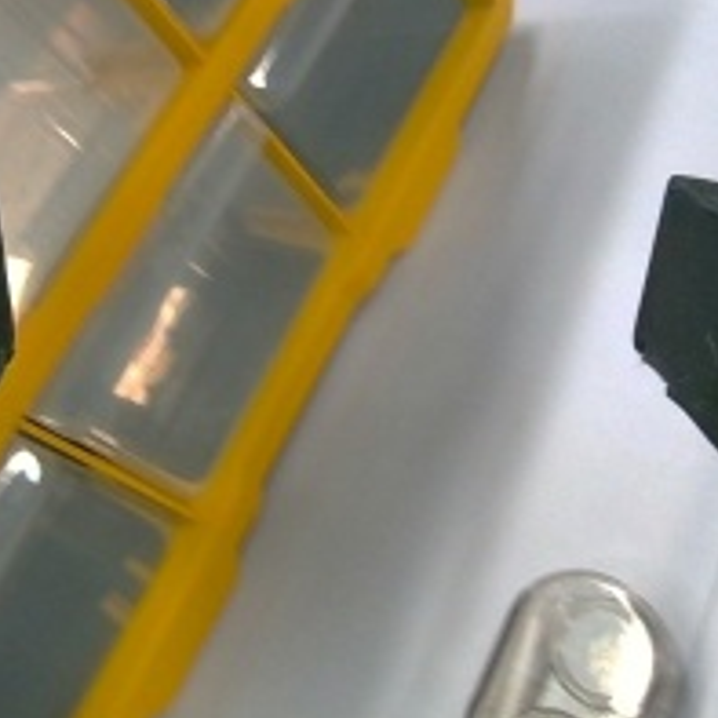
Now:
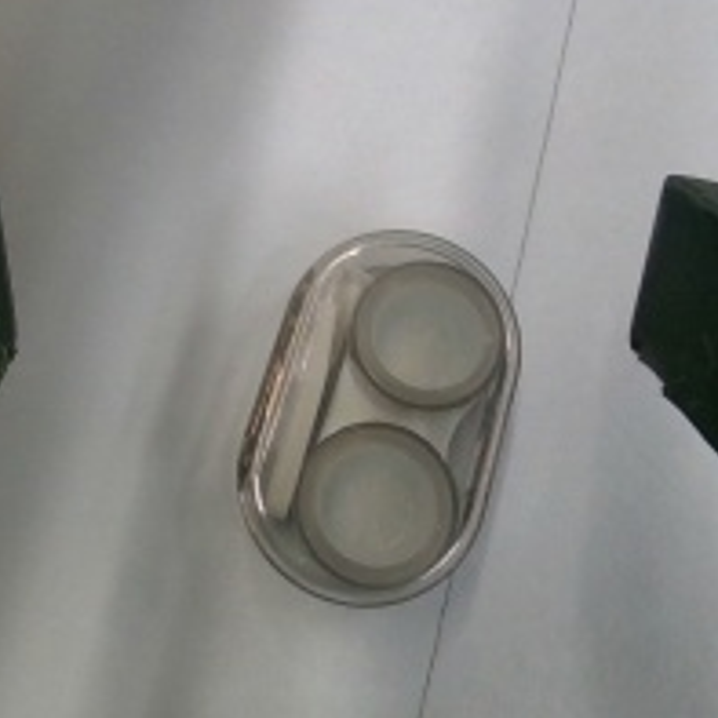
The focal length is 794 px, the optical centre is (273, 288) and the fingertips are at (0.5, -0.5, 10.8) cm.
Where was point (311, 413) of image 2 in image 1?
[525, 694]
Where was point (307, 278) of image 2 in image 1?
[521, 601]
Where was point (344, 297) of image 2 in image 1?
[548, 621]
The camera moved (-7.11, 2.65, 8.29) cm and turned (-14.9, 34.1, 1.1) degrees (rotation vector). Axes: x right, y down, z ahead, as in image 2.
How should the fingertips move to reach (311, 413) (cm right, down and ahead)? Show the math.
Same point in image 1: (525, 694)
Lens distortion: small
Without the rotation = (525, 694) rotated by (14.9, -34.1, -1.1) degrees = (40, 453)
Shift in x = 40 - 311 = -271 px
Pixels from centre = 40 - 273 = -233 px
Depth = (focal length * move right - pixels from centre * move ahead) / shift = (794 * (-7.11) - (-233) * 8.29) / (-271) = (-5645.34 - (-1931.57)) / (-271) = -3713.77 / (-271) = 13.7 cm
Right of the camera = (x - centre x) * depth / focal length = (311 - 273) * 13.7 / 794 = 0.7 cm
Down from the camera = (y - centre y) * depth / focal length = (413 - 288) * 13.7 / 794 = 2.2 cm
From the fingertips = (right, down, depth) - fingertips = (0.7, 2.2, 13.7) - (0.5, -0.5, 10.8) = (0.2, 2.7, 2.9) cm
If I closed now, would that point be between the fingertips? no
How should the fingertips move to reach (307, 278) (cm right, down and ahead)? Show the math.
Same point in image 1: (521, 601)
Lens distortion: small
Without the rotation = (521, 601) rotated by (14.9, -34.1, -1.1) degrees = (35, 374)
Shift in x = 35 - 307 = -272 px
Pixels from centre = 35 - 273 = -238 px
Depth = (focal length * move right - pixels from centre * move ahead) / shift = (794 * (-7.11) - (-238) * 8.29) / (-272) = (-5645.34 - (-1973.02)) / (-272) = -3672.32 / (-272) = 13.5 cm
Right of the camera = (x - centre x) * depth / focal length = (307 - 273) * 13.5 / 794 = 0.6 cm
Down from the camera = (y - centre y) * depth / focal length = (278 - 288) * 13.5 / 794 = -0.2 cm
From the fingertips = (right, down, depth) - fingertips = (0.6, -0.2, 13.5) - (0.5, -0.5, 10.8) = (0.1, 0.3, 2.7) cm
If I closed now, would that point be between the fingertips? no
